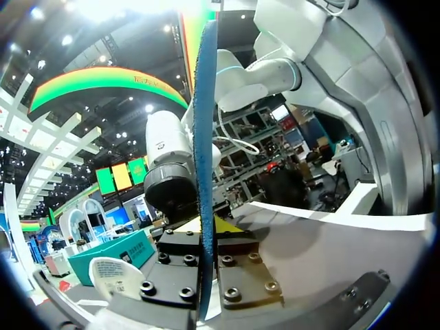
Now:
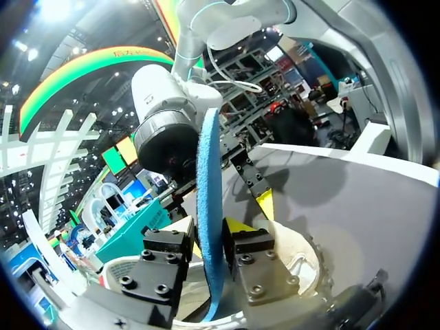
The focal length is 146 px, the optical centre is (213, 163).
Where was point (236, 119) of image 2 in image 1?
[232, 173]
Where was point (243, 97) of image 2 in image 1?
[242, 153]
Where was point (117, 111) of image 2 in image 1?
[122, 135]
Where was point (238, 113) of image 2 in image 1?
[235, 169]
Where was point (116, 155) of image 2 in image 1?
[109, 176]
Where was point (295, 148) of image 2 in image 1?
[280, 209]
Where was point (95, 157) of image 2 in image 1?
[88, 170]
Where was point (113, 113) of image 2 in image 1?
[117, 135]
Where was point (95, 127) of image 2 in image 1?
[97, 142]
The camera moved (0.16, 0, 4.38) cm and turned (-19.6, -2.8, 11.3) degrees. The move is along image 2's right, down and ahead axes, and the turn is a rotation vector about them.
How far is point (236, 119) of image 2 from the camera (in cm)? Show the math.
Same point in image 1: (232, 173)
Lens distortion: small
Corrected for the turn = (232, 173) rotated by (19.6, 2.8, -11.3) degrees = (237, 117)
Shift in y = 117 − 119 = -2 px, too small to triangulate
Depth by eye ≈ 224.9 cm
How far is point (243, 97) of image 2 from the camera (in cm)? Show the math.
Same point in image 1: (242, 153)
Lens distortion: too large to triangulate
Depth by eye ≈ 219.5 cm
